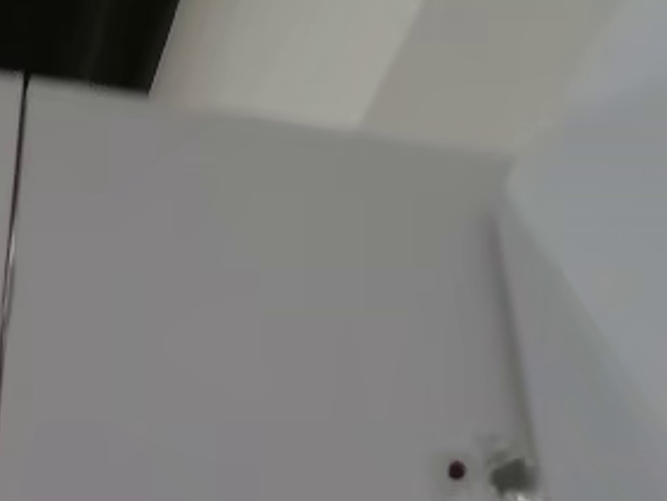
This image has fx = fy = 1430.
Between the spot at pixel column 202, row 244 and the spot at pixel column 287, row 95, the one that comes first in depth is the spot at pixel column 202, row 244.
The spot at pixel column 540, row 315 appears at a camera distance of 0.931 m.
As for the spot at pixel column 308, row 12 and the spot at pixel column 124, row 199, the farther away is the spot at pixel column 308, row 12.
Measured from the camera, the spot at pixel column 296, row 265 is 0.915 m away.
In camera coordinates, the spot at pixel column 27, row 282 has a depth of 0.850 m.
